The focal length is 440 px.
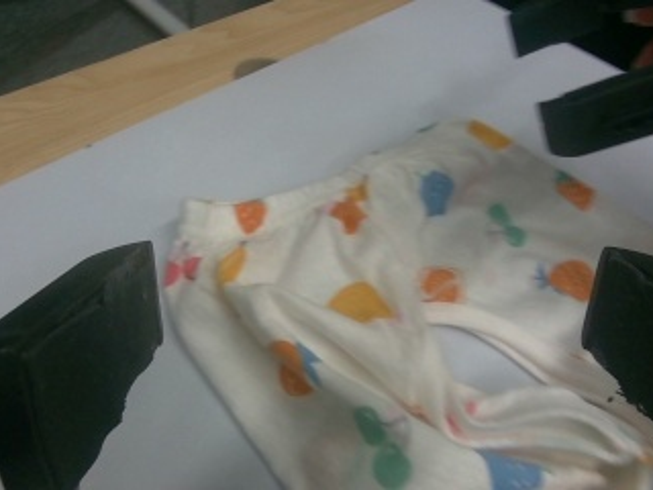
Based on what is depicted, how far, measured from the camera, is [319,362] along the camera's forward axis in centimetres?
17.3

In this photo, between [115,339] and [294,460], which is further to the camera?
[294,460]

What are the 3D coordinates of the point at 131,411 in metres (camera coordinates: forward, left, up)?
(0.173, 0.076, -0.065)

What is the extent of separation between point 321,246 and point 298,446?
9.4cm

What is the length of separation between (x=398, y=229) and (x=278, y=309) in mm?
84

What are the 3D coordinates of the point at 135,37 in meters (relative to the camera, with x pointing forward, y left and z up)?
(1.413, 0.608, 0.662)

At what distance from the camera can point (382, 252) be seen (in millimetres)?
222

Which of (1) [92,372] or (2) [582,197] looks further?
(2) [582,197]

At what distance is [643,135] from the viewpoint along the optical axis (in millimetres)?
151

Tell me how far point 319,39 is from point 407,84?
0.112 m

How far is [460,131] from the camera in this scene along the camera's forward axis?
0.948 feet

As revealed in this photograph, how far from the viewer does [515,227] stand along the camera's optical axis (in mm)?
258

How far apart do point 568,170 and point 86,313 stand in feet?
1.030

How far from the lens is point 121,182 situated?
0.240 meters

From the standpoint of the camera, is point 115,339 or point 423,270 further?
point 423,270

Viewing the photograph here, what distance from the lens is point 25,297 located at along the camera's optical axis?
0.194 m

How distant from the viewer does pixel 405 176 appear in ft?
0.867

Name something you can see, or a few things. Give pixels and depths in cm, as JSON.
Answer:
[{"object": "garment", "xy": [388, 337], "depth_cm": 19.3}]
